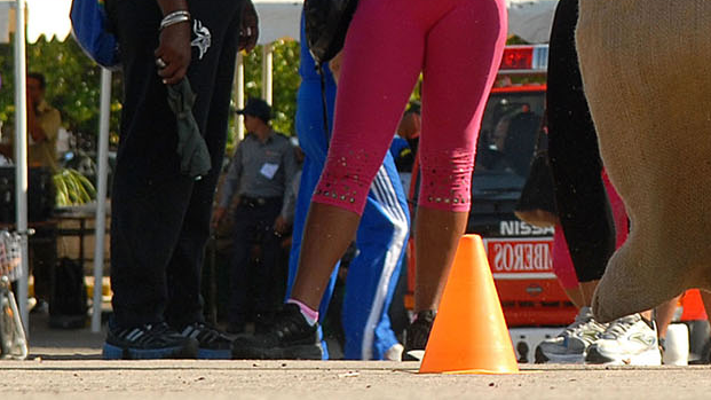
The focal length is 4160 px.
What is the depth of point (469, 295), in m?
9.125
